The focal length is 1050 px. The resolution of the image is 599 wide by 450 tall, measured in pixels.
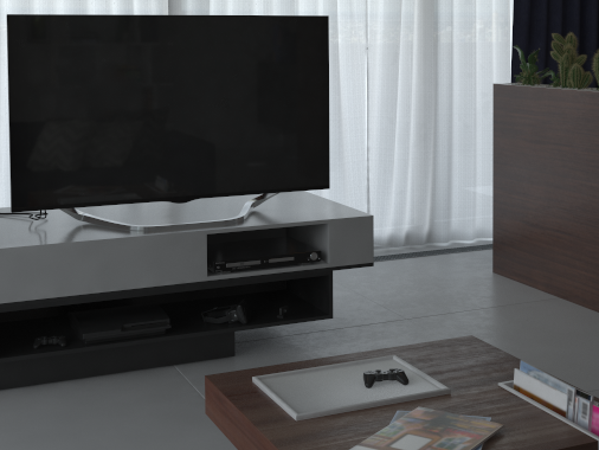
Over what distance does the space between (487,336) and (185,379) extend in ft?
4.03

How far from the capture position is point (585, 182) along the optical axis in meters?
4.55

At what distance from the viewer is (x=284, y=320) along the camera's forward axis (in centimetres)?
407

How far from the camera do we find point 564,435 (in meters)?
2.33

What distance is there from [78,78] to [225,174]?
670 mm

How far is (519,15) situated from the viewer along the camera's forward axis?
594 centimetres

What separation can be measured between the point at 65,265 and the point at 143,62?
2.60ft

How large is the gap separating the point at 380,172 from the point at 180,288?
220 cm

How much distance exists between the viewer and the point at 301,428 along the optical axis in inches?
95.1

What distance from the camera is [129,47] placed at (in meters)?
3.87

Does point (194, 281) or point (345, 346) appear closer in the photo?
point (194, 281)

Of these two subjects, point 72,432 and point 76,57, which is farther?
point 76,57

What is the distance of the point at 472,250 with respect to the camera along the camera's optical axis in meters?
5.86

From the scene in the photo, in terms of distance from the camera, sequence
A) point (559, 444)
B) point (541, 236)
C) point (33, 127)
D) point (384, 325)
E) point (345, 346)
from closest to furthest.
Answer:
point (559, 444)
point (33, 127)
point (345, 346)
point (384, 325)
point (541, 236)

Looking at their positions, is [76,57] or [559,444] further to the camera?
[76,57]

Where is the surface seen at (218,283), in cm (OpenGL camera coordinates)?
(-30, -21, -394)

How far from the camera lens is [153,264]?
3.84 meters

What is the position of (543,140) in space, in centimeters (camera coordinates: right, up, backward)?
(114, 39, -481)

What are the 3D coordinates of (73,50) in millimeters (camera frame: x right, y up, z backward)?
(-815, 633, -3802)

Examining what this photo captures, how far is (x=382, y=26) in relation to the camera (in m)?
5.73

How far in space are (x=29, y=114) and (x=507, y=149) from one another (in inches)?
94.0

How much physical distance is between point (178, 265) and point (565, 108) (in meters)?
1.92

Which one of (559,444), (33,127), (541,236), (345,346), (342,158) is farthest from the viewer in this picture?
(342,158)
